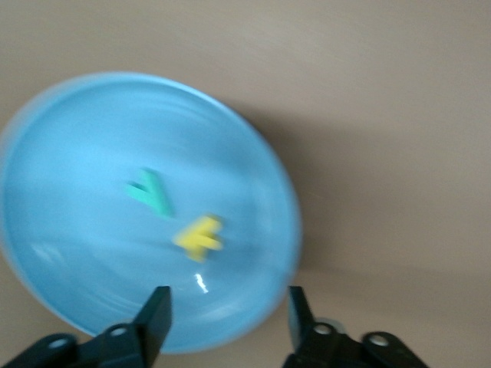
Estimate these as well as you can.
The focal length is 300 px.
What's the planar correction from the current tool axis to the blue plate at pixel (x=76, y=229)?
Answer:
114 millimeters left; 27 millimeters up
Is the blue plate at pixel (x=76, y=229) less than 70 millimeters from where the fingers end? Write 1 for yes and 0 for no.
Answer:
0
